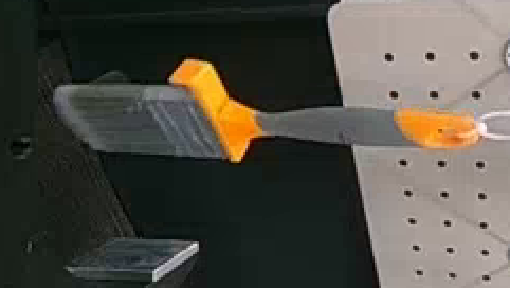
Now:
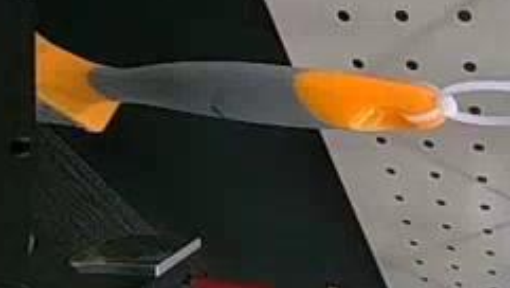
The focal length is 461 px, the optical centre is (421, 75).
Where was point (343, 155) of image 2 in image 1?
[376, 208]
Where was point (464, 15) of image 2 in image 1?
[476, 94]
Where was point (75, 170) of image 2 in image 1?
[121, 237]
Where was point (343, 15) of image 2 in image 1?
[394, 94]
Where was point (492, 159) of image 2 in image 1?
[491, 206]
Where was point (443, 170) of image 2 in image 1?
[454, 218]
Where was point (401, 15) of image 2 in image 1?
[433, 94]
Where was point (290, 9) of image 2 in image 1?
[357, 90]
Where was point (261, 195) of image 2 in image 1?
[289, 258]
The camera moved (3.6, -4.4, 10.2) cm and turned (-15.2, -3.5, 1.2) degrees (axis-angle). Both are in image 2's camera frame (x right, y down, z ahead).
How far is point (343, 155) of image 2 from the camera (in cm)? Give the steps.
Match in image 1: (376, 208)
Lens distortion: small
With the camera's turn undone = (376, 208) rotated by (15.2, 3.5, -1.2) degrees = (407, 82)
Shift in y = 82 - 155 = -73 px
Pixels from centre = 82 - 75 = 7 px
Depth = (focal length * move down - pixels from centre * move ahead) / shift = (461 * (-4.4) - 7 * 10.2) / (-73) = (-2028.4 - 71.4) / (-73) = -2099.8 / (-73) = 28.8 cm
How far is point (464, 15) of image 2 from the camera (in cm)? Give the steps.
Match in image 1: (476, 94)
Lens distortion: small
With the camera's turn undone = (476, 94) rotated by (15.2, 3.5, -1.2) degrees = (506, -32)
Shift in y = -32 - 15 = -47 px
Pixels from centre = -32 - 75 = -107 px
Depth = (focal length * move down - pixels from centre * move ahead) / shift = (461 * (-4.4) - (-107) * 10.2) / (-47) = (-2028.4 - (-1091.4)) / (-47) = -937 / (-47) = 19.9 cm
